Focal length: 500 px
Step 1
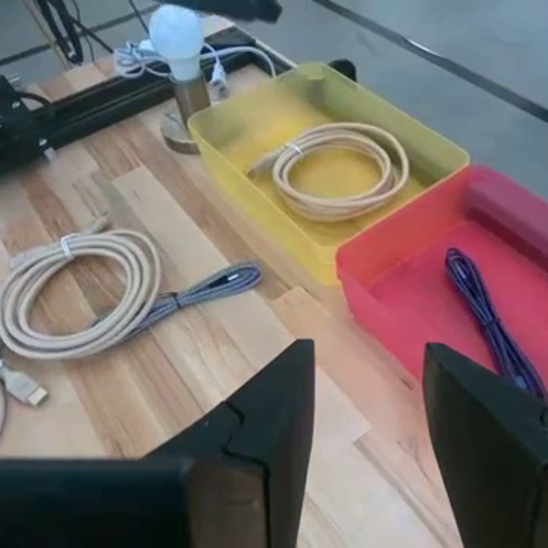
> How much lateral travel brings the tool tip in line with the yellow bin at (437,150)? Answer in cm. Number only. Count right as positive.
10.1
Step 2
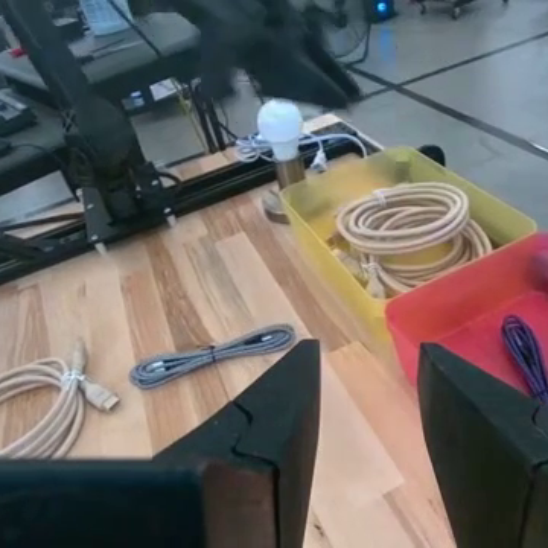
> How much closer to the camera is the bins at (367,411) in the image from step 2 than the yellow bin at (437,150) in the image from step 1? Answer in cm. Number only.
7.7
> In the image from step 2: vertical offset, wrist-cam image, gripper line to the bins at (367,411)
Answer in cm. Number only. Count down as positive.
20.0
